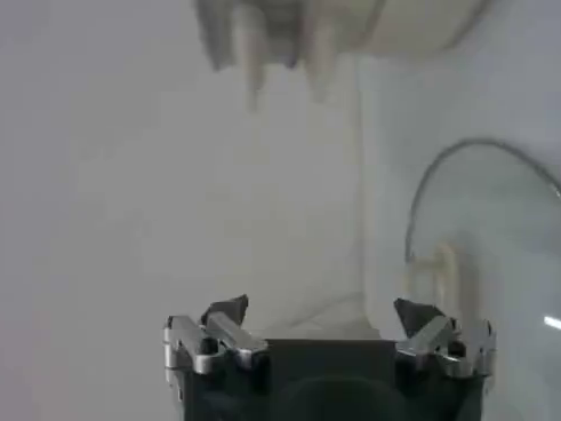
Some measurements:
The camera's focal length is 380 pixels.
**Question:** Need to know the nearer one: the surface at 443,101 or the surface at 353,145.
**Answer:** the surface at 443,101

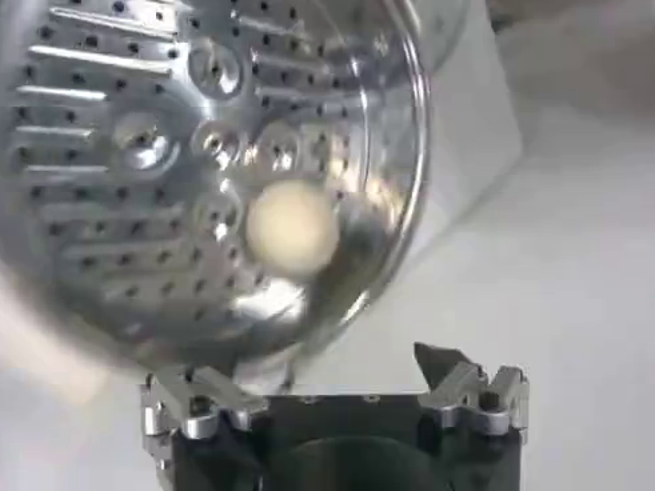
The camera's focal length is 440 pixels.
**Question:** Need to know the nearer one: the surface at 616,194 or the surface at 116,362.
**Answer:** the surface at 116,362

